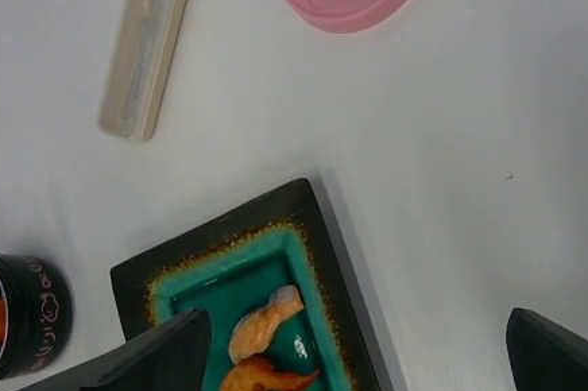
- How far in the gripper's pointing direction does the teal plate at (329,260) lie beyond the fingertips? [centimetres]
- About 16.0 cm.
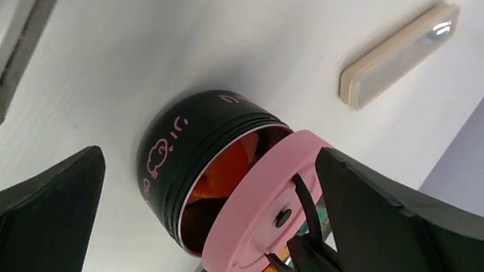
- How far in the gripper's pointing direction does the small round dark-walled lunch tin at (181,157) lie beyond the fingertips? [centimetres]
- About 5.6 cm.
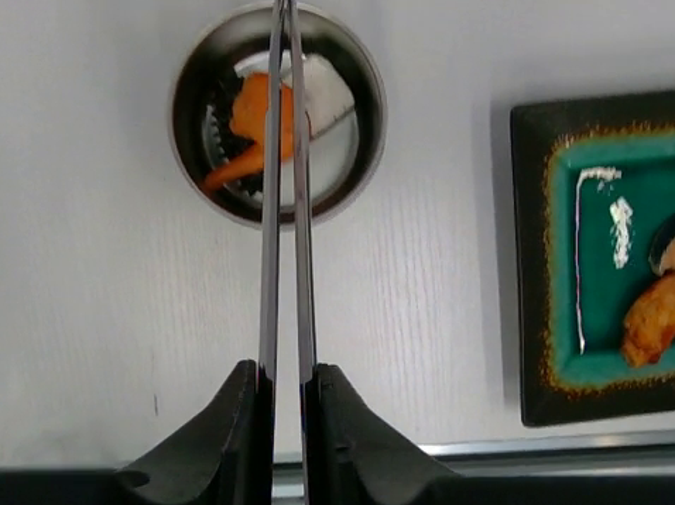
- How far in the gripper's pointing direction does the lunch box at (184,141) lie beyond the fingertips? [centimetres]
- About 18.9 cm.
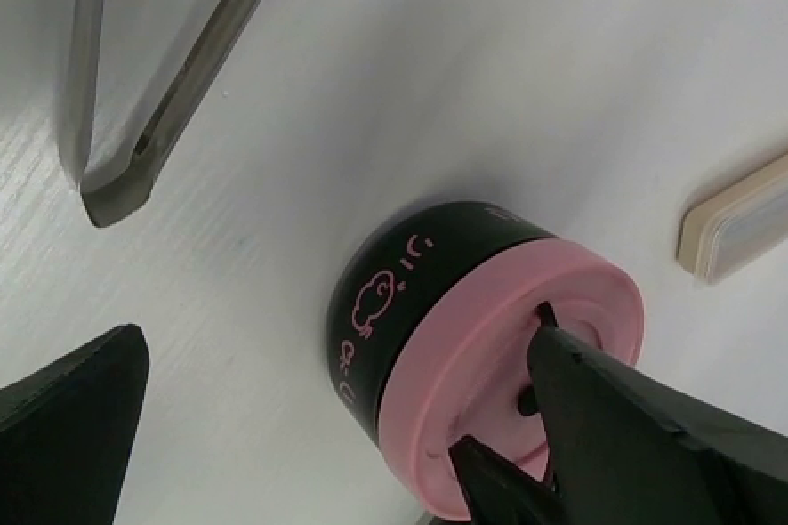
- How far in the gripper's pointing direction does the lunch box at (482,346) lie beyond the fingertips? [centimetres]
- About 5.2 cm.
